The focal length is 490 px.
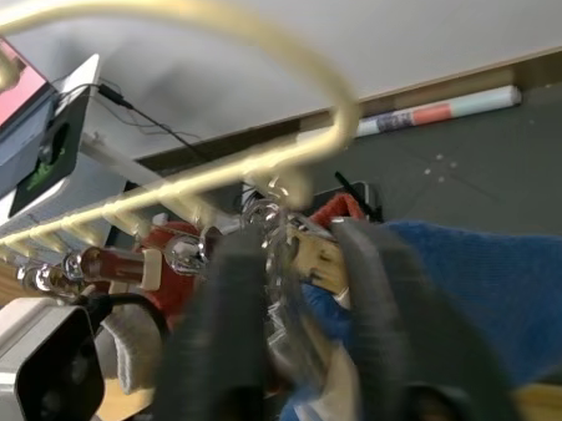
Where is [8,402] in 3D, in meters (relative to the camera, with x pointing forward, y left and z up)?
(0.149, 0.085, -0.060)

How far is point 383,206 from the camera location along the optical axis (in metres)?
1.24

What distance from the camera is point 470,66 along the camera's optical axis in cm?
110.7

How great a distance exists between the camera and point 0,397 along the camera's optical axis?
148 mm

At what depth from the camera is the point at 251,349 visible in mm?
70

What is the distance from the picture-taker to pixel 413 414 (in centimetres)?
6.7

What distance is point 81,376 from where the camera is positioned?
0.576 feet

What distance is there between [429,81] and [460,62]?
0.08 metres

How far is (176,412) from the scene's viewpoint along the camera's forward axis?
64 mm

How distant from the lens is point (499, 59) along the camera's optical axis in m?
1.08

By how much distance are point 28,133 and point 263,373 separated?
1228 millimetres

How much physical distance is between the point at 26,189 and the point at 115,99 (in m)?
0.28

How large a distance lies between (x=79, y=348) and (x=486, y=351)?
0.489 ft

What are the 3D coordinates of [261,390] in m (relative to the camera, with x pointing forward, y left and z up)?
(0.067, 0.003, -0.024)

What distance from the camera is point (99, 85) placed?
3.370 ft

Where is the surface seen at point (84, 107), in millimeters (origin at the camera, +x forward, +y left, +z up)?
(999, 416, 217)

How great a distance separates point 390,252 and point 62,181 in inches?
38.31
